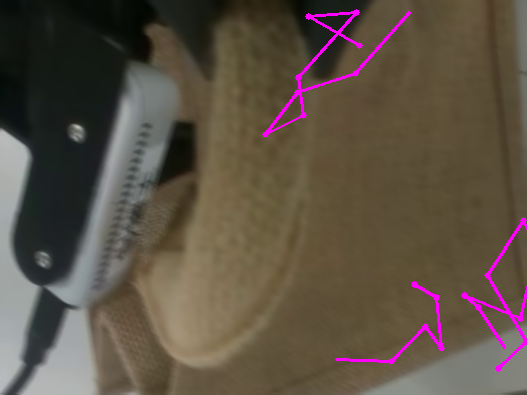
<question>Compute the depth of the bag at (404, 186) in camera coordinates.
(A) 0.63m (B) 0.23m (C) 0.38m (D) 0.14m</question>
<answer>C</answer>
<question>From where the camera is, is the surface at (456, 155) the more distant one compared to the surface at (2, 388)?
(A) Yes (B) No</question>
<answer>B</answer>
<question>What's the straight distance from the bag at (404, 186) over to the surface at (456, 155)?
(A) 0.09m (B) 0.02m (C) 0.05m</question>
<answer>C</answer>
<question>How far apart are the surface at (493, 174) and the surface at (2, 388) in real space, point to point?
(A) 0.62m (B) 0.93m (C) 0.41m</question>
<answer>C</answer>
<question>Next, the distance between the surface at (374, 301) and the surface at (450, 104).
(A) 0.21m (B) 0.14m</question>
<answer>B</answer>
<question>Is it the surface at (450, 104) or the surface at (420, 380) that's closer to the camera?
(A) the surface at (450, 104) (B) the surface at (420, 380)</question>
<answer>A</answer>
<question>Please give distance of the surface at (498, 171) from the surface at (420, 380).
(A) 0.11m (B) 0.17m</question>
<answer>B</answer>
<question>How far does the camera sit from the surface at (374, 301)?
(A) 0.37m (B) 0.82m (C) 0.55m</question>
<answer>A</answer>
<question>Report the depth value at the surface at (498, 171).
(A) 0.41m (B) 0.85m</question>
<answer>A</answer>
